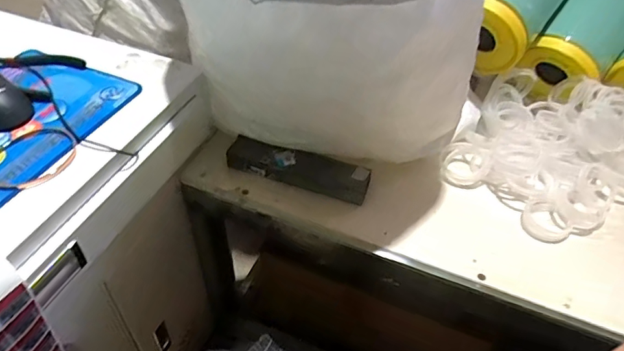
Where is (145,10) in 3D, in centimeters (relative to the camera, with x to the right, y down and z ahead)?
(-31.7, -31.3, 87.7)

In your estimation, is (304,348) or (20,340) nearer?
(20,340)

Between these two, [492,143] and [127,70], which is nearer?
[127,70]

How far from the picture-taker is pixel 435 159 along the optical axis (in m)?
0.691

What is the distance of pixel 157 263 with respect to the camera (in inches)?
28.49

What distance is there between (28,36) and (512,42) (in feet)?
2.393

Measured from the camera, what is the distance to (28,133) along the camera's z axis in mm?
517

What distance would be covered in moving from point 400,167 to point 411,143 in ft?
0.156

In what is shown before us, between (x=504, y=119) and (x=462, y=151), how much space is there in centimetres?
9.6

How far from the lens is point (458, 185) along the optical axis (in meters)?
0.665

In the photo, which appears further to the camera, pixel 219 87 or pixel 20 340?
pixel 219 87

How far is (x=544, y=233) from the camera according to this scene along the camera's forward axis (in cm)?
62.1

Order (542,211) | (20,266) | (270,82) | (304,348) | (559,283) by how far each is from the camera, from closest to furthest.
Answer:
(20,266) < (270,82) < (559,283) < (542,211) < (304,348)

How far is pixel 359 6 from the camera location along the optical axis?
1.397ft

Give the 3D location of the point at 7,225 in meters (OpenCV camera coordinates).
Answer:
(-0.286, 0.047, 0.433)

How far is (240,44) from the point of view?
490 millimetres

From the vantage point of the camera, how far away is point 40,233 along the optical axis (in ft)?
1.446

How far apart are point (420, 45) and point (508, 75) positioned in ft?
1.188

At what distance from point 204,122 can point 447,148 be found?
35.3 cm

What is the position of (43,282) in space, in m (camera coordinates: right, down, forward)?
(-0.257, 0.102, 0.442)

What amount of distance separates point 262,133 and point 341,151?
109 millimetres

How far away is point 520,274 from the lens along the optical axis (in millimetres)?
590

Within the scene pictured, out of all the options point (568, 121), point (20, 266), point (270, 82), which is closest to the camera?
point (20, 266)
